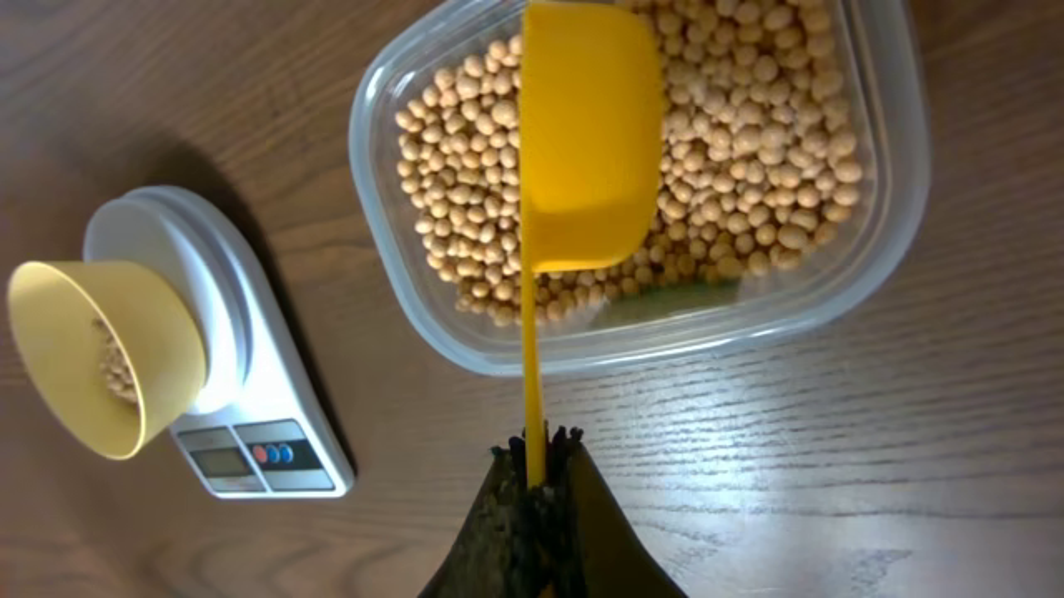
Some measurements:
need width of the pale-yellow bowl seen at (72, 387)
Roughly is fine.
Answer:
11 centimetres, roughly.
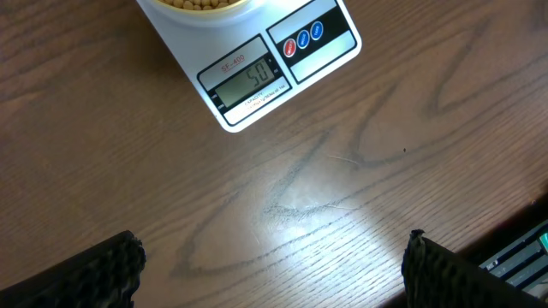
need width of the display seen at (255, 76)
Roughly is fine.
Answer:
2 centimetres, roughly.
